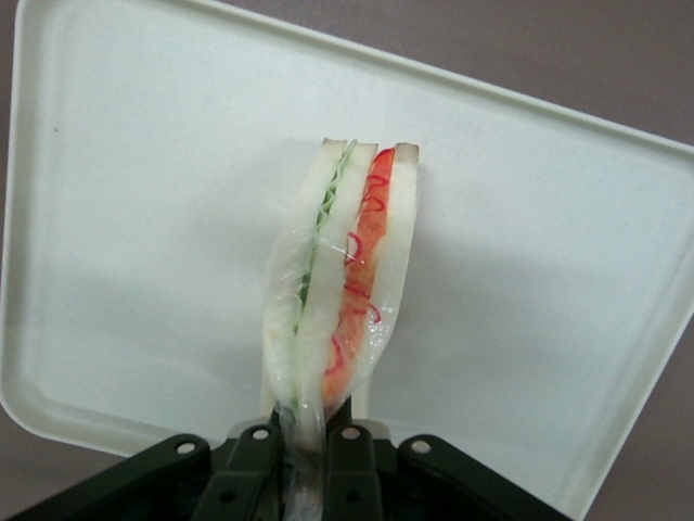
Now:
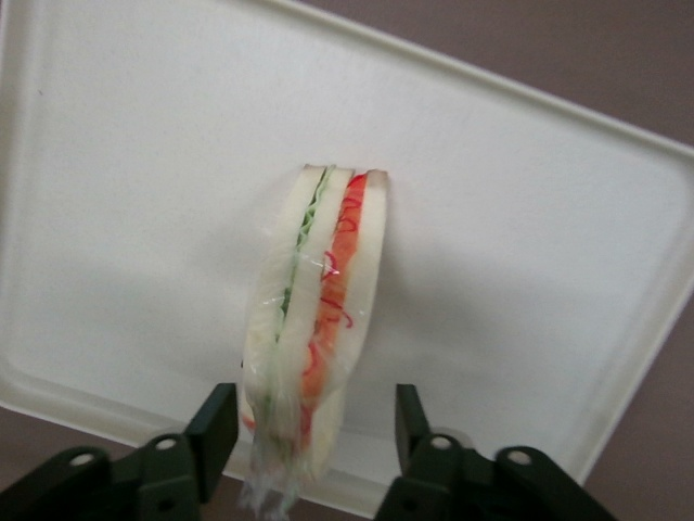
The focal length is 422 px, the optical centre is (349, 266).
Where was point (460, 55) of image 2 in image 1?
[468, 70]
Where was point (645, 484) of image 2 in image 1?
[667, 475]
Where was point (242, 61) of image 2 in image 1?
[253, 88]
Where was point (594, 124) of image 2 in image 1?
[604, 130]
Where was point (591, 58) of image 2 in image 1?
[598, 65]
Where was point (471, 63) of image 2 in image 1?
[479, 77]
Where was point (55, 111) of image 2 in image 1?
[73, 147]
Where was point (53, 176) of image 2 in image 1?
[74, 210]
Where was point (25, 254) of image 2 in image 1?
[51, 287]
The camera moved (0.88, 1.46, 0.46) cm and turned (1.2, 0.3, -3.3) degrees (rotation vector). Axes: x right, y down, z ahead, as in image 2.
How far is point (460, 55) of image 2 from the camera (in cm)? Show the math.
Same point in image 1: (468, 70)
Lens distortion: small
Without the rotation = (468, 70) rotated by (-1.2, -0.3, 3.3) degrees = (475, 88)
Parallax in y = 88 − 55 = 33 px
Pixels from centre = 88 − 266 = -178 px
Depth = (focal length × move down − pixels from centre × move ahead) ÷ parallax = (422 × 1.46 − (-178) × 0.46) ÷ 33 = (616.12 − (-81.88)) ÷ 33 = 698 ÷ 33 = 21.2 cm
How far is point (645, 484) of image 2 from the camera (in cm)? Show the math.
Same point in image 1: (667, 475)
Lens distortion: small
Without the rotation = (667, 475) rotated by (-1.2, -0.3, 3.3) degrees = (654, 503)
Parallax in y = 503 − 484 = 19 px
Pixels from centre = 503 − 266 = 237 px
Depth = (focal length × move down − pixels from centre × move ahead) ÷ parallax = (422 × 1.46 − 237 × 0.46) ÷ 19 = (616.12 − 109.02) ÷ 19 = 507.1 ÷ 19 = 26.7 cm
